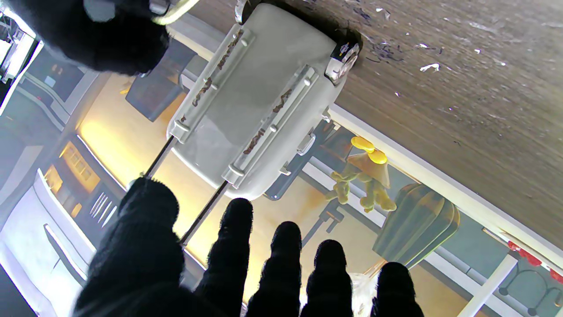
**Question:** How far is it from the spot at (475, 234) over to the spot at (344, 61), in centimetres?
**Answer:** 48.6 cm

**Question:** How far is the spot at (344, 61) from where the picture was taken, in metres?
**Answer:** 0.317 m

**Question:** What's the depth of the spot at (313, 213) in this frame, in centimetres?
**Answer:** 59.7 cm

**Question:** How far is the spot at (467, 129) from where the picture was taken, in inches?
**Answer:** 13.3 in

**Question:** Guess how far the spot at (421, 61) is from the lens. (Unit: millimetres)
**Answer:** 282 mm

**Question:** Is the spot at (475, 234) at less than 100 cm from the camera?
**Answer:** Yep

